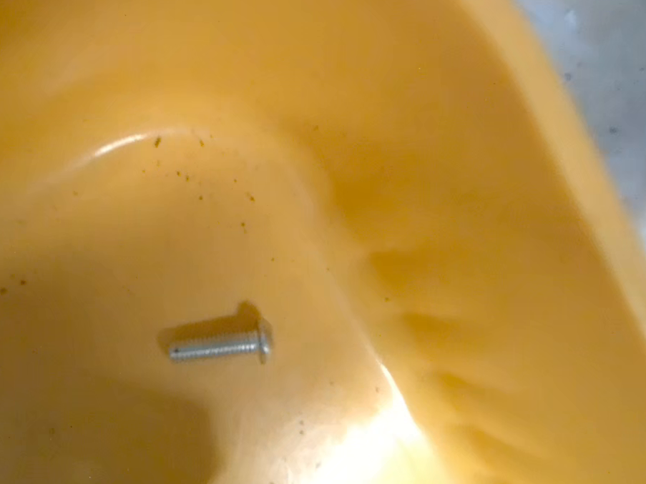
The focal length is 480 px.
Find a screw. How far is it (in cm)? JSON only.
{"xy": [252, 342], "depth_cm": 11.3}
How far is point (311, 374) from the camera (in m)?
0.12
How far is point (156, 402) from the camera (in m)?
0.11
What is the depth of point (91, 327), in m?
0.11
